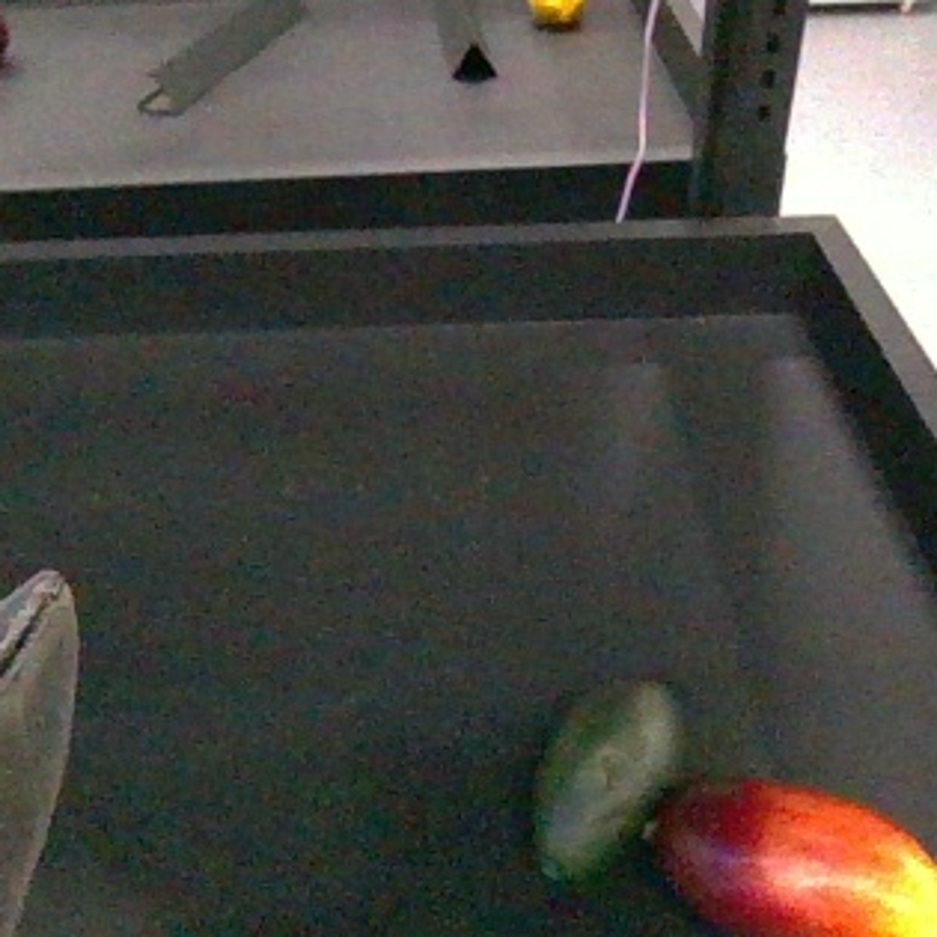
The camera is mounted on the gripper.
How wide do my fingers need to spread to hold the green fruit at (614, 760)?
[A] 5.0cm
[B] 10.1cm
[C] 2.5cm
A
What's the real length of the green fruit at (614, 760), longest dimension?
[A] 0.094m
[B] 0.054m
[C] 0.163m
A
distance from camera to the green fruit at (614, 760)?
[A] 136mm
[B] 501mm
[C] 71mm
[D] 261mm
B
